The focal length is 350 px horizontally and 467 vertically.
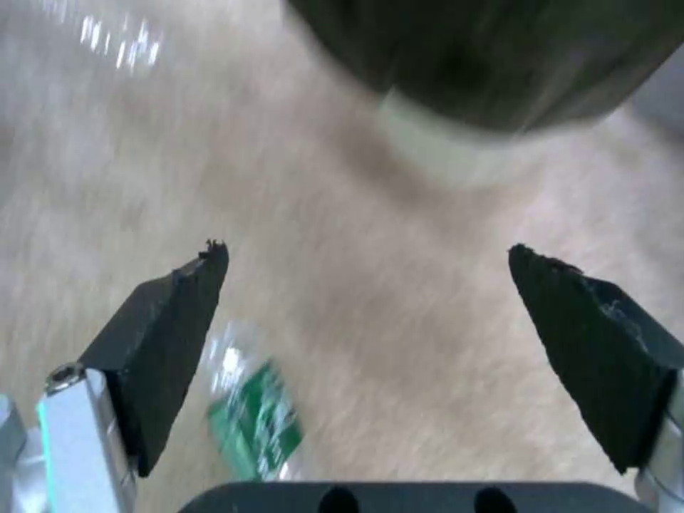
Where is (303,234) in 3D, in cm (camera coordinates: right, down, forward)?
(-4.2, -1.8, 37.0)

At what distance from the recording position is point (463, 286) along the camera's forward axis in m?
0.415

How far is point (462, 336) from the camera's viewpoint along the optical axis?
0.395 m

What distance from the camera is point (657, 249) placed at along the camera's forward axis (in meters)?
0.550

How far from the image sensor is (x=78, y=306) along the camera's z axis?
289 mm

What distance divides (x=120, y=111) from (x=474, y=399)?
432 millimetres

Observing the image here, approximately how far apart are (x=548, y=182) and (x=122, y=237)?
1.800 feet

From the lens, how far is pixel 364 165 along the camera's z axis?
1.382 feet

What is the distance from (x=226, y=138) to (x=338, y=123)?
13.3 cm

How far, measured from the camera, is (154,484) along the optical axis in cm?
27.0

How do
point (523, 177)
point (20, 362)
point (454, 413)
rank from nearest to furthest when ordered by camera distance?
point (20, 362) < point (454, 413) < point (523, 177)

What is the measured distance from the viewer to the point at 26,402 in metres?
0.261

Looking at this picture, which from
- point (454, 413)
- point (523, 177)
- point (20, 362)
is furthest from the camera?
point (523, 177)

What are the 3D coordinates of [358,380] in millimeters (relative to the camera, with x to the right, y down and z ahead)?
(15, 92, 344)

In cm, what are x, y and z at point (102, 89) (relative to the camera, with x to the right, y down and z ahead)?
(-24.3, -12.7, 34.8)

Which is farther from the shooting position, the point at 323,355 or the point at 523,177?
the point at 523,177

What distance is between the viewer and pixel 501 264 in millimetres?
442

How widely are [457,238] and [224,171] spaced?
27.9 centimetres

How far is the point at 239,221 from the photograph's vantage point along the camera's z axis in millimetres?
353

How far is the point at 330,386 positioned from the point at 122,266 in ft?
0.674

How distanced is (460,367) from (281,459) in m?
0.219

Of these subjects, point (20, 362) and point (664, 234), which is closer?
point (20, 362)

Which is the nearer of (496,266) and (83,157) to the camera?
(83,157)
